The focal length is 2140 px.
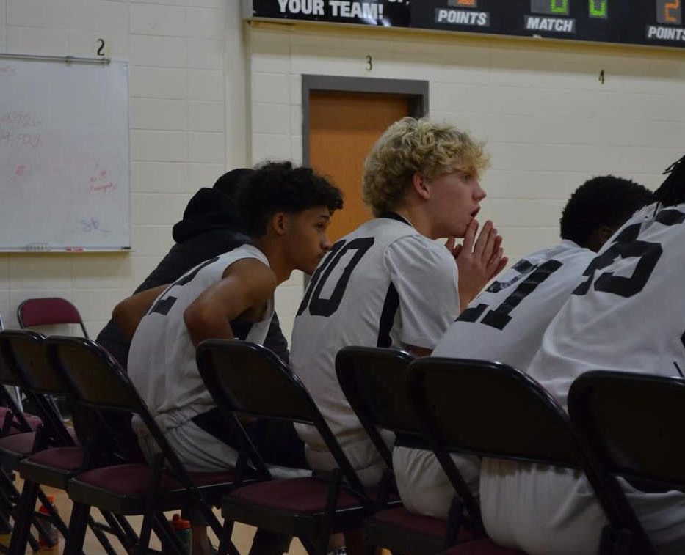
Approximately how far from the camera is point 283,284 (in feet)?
42.6

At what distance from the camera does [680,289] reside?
282cm

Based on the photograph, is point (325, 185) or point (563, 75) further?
point (563, 75)

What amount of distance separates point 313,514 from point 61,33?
8.59 m

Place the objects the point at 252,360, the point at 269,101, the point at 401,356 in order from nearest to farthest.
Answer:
the point at 401,356, the point at 252,360, the point at 269,101

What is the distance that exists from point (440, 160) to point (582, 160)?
9540 millimetres

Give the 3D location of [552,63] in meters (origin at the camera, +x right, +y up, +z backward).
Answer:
(1.42, 1.45, -14.53)

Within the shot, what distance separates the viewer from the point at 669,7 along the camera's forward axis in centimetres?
1442

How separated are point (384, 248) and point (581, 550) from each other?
6.08ft

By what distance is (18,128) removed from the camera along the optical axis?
1209cm

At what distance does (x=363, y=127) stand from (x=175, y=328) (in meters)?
8.56

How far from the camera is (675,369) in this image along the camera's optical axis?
287 centimetres

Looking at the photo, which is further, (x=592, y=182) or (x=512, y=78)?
(x=512, y=78)

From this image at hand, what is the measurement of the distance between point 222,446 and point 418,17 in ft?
27.6

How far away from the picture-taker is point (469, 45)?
45.9 feet

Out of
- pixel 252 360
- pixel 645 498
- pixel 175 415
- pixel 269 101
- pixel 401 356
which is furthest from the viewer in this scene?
pixel 269 101

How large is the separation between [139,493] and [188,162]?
8.14 meters

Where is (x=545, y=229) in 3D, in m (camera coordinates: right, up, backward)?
(1.38, 0.32, -14.50)

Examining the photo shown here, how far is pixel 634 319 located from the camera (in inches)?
113

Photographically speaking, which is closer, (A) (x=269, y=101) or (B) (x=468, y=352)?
(B) (x=468, y=352)

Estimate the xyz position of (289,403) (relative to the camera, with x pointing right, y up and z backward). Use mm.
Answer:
(-104, -248, -4211)

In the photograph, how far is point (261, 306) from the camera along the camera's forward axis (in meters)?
5.38

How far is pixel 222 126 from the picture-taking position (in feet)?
42.4
